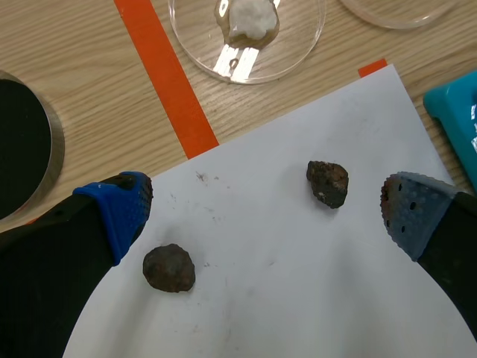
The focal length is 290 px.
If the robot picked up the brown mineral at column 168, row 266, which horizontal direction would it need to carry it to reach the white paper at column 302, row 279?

right

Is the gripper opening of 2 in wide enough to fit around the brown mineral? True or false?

true

